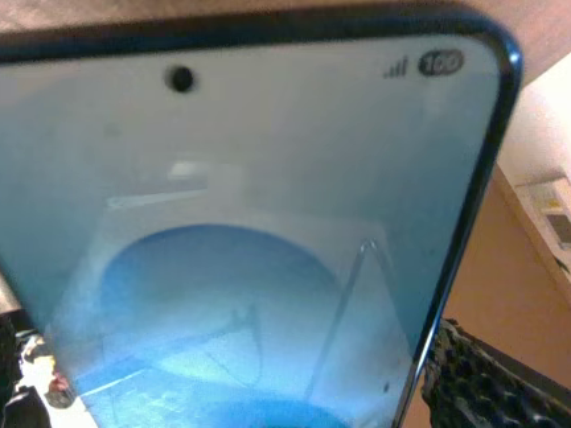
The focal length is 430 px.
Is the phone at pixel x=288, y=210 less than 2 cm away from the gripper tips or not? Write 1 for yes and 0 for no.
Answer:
0
